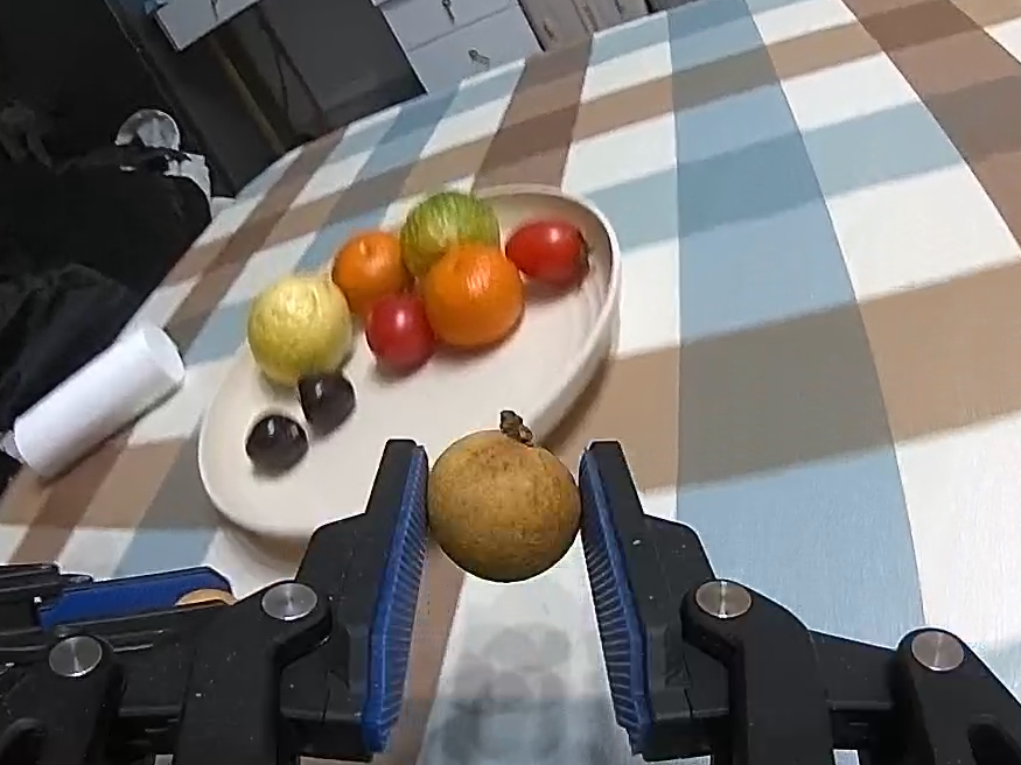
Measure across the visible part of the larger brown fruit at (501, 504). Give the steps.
True size ≈ 2.8 cm
Endpoints: (447, 554), (555, 456)
Size in the image = √((555 - 447)² + (554 - 456)²) = 146 px
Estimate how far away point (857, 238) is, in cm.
27.9
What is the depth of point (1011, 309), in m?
0.210
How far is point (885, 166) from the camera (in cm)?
30.7
